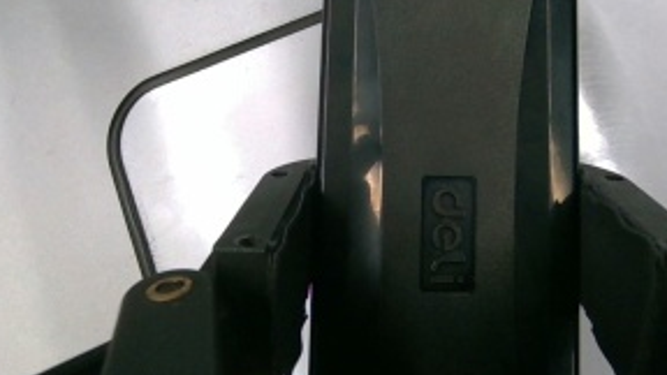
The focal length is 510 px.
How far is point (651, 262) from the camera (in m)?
0.063
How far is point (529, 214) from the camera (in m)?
0.079
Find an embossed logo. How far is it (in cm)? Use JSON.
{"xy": [448, 190], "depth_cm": 7.9}
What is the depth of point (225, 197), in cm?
13.3
